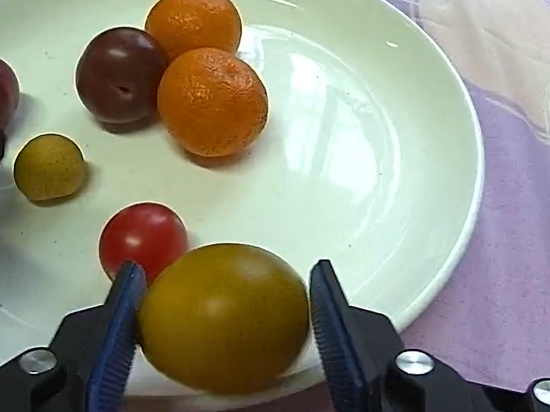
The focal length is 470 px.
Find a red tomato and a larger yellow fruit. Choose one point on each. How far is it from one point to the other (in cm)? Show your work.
Red tomato: at (147, 235), depth ≈ 14.0 cm
Larger yellow fruit: at (223, 318), depth ≈ 9.1 cm
Offset across the image ≈ 2.5 cm
Depth offset = 14.0 - 9.1 = 4.9 cm
Straight-line distance = √(offset across the image² + depth offset²) = √(2.5² + 4.9²) = 5.5 cm
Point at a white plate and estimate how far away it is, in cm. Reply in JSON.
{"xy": [360, 173], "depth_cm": 19.3}
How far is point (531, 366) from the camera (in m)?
0.140
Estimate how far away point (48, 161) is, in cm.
16.8
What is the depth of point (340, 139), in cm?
20.5
